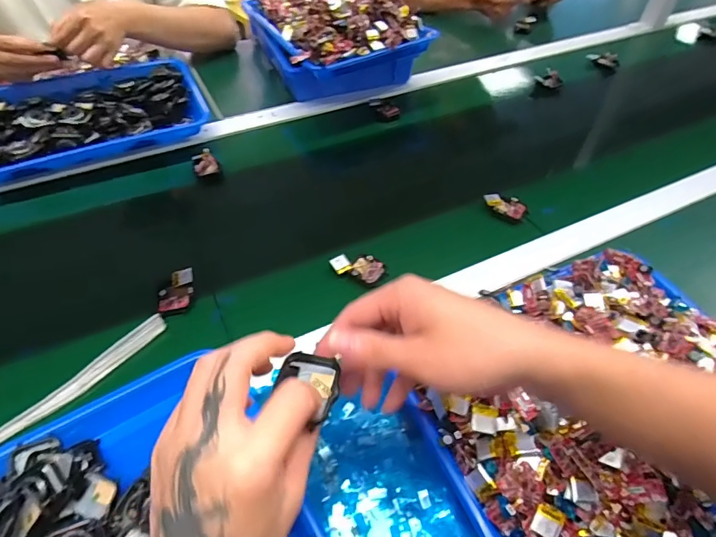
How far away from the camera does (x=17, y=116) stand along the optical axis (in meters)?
0.63

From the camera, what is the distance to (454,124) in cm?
142.2

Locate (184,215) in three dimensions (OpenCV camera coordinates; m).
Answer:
(-0.399, -0.122, 1.016)

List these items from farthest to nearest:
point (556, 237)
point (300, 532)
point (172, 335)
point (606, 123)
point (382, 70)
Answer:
point (556, 237) > point (606, 123) > point (382, 70) > point (172, 335) > point (300, 532)

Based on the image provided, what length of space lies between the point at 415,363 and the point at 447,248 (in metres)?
0.41

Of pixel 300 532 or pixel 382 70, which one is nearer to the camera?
pixel 300 532

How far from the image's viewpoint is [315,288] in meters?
0.51

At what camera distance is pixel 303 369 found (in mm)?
281

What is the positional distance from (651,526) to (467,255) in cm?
37.4

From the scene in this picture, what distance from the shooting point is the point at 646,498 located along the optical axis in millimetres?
321

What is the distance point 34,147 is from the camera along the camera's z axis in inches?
23.59

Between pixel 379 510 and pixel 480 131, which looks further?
pixel 480 131

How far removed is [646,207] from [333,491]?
3.253 ft

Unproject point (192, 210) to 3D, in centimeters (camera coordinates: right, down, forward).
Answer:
(-38.1, -13.4, 102.1)

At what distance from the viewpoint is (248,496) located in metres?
0.20

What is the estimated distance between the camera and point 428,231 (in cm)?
65.6

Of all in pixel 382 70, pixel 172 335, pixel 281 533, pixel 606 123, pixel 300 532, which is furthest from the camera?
pixel 606 123

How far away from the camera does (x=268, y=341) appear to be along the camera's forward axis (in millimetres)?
242

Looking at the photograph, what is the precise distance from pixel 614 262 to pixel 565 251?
839 millimetres

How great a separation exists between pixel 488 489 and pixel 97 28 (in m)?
0.78

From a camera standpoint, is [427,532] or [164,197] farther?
[164,197]

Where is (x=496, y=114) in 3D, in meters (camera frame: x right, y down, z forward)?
(0.421, -0.468, 1.343)

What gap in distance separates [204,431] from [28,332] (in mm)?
910
